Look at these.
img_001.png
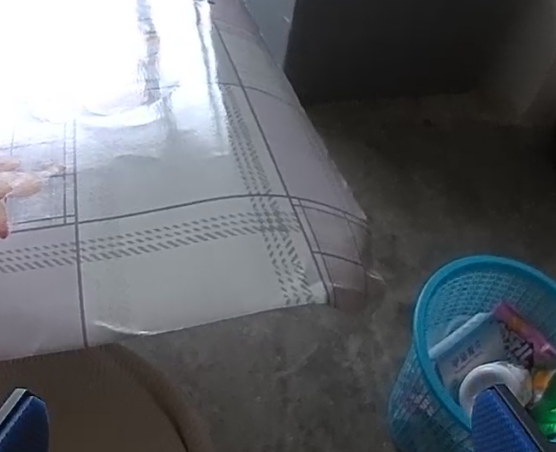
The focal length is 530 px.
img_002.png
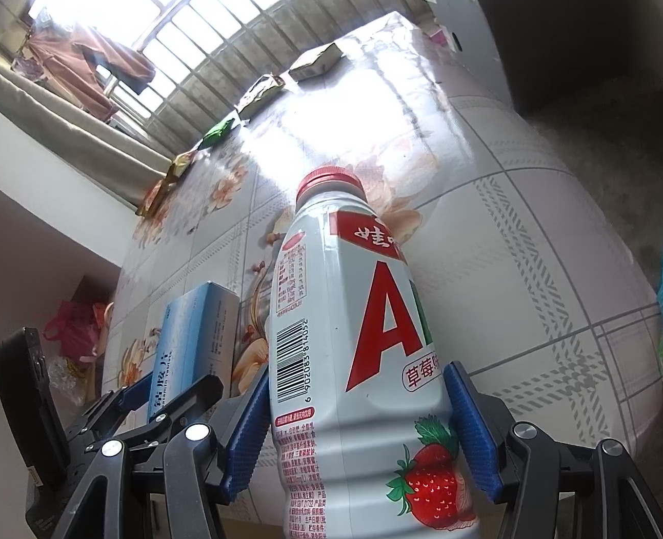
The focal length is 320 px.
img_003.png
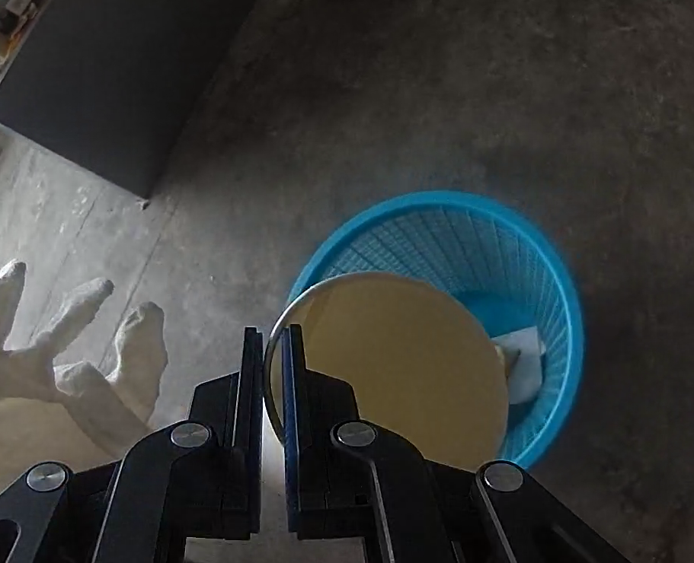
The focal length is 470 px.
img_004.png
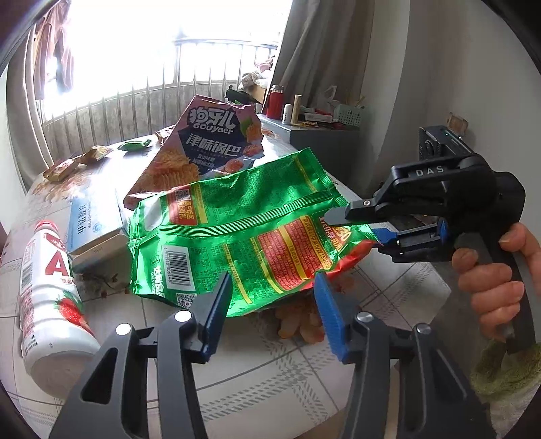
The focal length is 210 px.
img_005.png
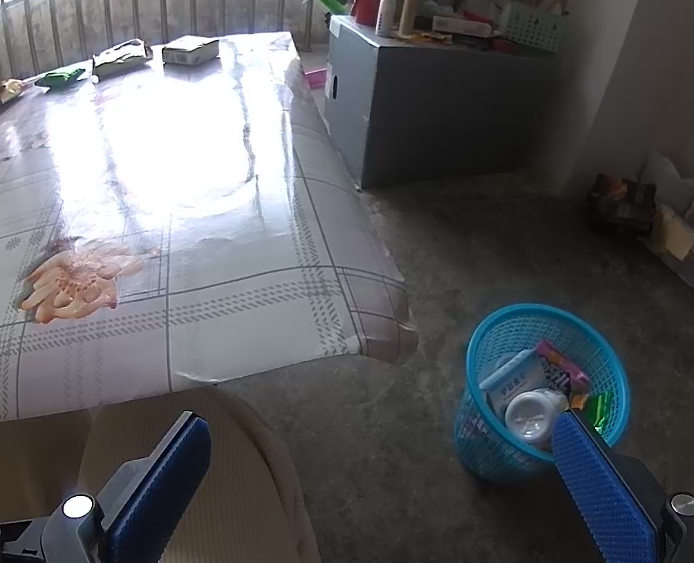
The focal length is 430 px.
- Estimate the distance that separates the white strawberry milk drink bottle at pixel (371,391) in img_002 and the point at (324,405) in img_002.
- 1.3 cm
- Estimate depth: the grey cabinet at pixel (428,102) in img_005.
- 98.6 cm
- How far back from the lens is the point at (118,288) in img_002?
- 51.9 cm
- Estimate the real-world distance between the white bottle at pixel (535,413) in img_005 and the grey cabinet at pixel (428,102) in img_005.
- 81.0 cm
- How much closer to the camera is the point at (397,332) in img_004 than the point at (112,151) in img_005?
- 27.8 cm
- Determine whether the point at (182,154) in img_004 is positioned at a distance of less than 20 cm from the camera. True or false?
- False
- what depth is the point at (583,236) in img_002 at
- 11.5 cm
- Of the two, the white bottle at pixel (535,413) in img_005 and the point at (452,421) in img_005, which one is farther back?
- The point at (452,421) in img_005
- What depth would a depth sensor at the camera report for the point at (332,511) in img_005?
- 57.2 cm
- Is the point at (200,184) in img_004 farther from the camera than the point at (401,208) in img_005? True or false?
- False
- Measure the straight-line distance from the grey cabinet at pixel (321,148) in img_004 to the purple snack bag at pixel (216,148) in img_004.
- 87.8 cm
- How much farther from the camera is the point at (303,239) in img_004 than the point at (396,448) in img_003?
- 11.1 cm
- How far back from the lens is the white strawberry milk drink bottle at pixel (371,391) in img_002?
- 7.9 cm
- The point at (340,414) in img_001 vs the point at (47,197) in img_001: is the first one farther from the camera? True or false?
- True
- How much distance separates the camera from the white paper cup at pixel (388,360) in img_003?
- 13.5 cm
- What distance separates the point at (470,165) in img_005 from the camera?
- 119.2 cm
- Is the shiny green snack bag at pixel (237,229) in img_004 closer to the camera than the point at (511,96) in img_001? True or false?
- True
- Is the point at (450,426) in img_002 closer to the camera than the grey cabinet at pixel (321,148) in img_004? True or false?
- True
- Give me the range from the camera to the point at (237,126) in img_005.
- 37.1 cm
